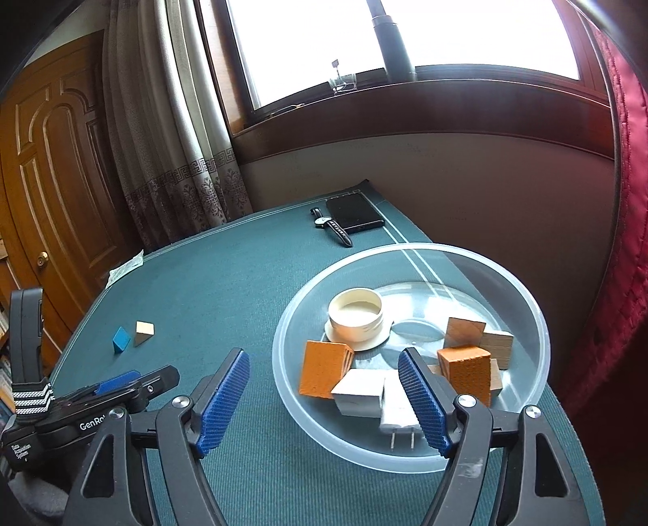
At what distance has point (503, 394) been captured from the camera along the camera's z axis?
0.138 metres

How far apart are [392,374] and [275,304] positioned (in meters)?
0.171

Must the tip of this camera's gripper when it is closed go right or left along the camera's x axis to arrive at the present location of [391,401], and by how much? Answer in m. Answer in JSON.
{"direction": "right", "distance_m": 0.041}

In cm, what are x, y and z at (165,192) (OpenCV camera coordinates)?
(-62.2, -35.9, 77.3)

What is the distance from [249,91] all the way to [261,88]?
4.2 cm

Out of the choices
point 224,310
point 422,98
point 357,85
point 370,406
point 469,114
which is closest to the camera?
point 370,406

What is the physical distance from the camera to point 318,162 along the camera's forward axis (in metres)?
0.590

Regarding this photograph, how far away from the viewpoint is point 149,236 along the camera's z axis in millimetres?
884

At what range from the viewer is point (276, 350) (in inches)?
7.38

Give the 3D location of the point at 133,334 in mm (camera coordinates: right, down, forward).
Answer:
(-307, 78, 306)

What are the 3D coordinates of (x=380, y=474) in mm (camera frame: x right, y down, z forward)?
(35, 122, 123)

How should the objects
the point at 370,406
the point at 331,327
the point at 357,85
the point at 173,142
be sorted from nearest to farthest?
1. the point at 370,406
2. the point at 331,327
3. the point at 357,85
4. the point at 173,142

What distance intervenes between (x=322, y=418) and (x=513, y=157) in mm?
521

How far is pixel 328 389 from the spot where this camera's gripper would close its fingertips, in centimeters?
4.9

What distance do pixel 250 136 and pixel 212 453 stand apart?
781mm

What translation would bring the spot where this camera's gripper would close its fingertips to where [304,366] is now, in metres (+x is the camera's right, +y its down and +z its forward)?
(-0.017, 0.023, 0.046)

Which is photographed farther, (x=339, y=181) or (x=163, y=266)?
(x=339, y=181)

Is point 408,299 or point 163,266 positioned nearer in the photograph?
point 408,299

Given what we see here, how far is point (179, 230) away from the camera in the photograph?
0.864m

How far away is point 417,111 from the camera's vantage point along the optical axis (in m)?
0.382

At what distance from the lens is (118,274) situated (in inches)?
20.93

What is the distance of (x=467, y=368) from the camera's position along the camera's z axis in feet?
0.422

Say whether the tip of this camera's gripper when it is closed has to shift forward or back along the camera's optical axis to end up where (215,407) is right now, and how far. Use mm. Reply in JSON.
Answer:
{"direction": "back", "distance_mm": 55}

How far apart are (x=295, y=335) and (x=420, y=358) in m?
0.129

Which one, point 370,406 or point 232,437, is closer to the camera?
point 370,406

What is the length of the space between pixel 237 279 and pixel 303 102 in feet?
1.829

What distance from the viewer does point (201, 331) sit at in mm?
279
